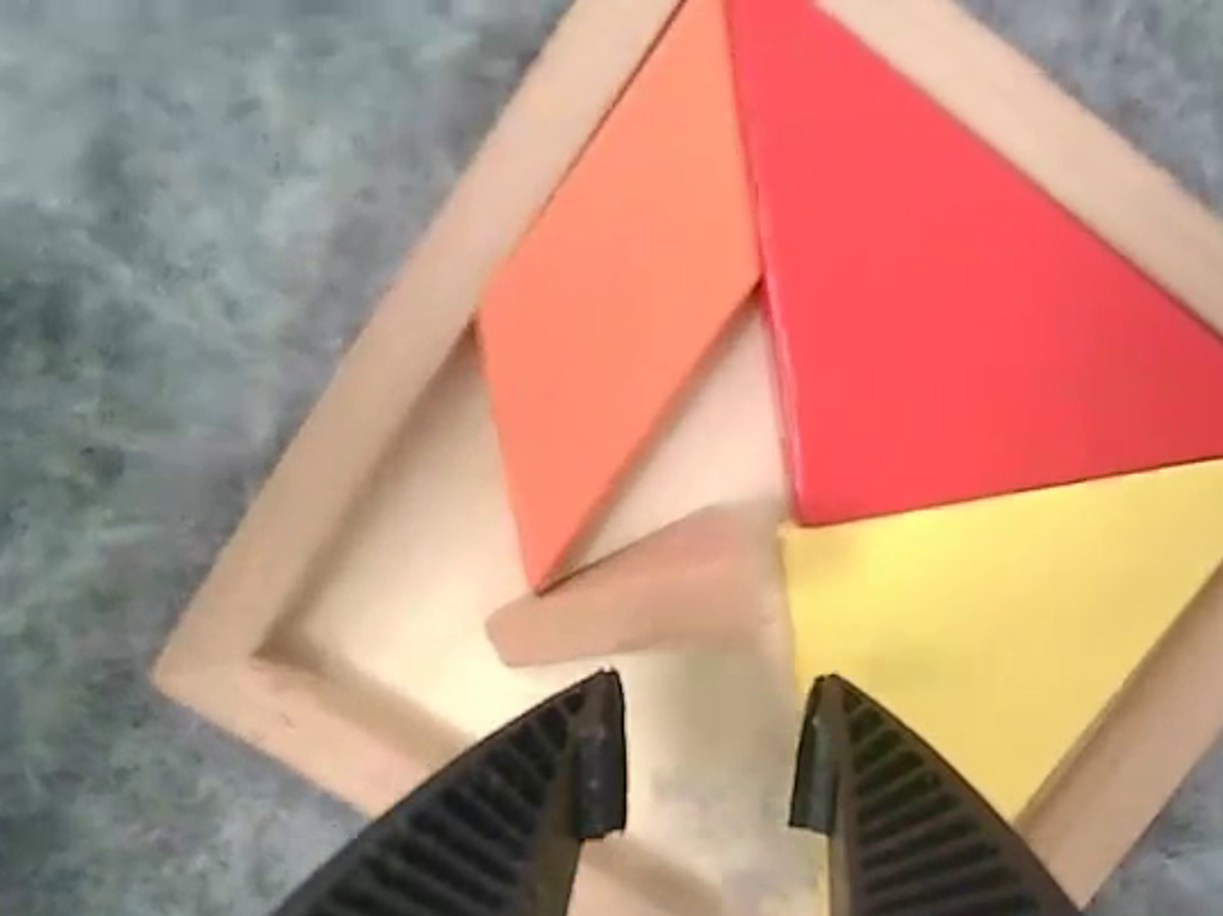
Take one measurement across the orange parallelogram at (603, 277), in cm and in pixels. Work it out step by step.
Physical size ≈ 2.6 cm
Edges: (531, 229), (709, 349)
Apparent size = √((709 - 531)² + (349 - 229)²) = 215 px
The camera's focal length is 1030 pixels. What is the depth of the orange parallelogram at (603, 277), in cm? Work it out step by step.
Distance from the camera = focal length · physical size / apparent size = 1030 · 2.6 / 215 = 12.5 cm
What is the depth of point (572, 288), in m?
0.128
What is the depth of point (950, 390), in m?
0.131
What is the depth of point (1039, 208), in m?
0.128
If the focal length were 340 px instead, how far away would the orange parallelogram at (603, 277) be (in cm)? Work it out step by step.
Distance from the camera = focal length · physical size / apparent size = 340 · 2.6 / 215 = 4.1 cm
